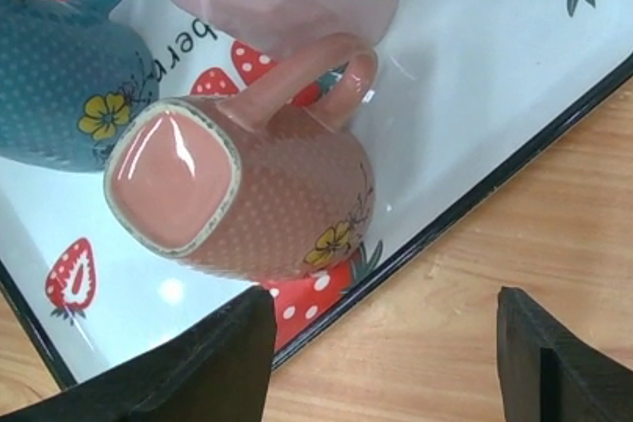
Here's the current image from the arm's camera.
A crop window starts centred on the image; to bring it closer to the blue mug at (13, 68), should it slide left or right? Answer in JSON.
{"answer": "left"}
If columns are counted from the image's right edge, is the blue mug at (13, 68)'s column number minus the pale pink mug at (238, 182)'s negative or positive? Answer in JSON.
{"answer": "positive"}
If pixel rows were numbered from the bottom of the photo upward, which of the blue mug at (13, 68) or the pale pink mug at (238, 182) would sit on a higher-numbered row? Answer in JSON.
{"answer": "the blue mug"}
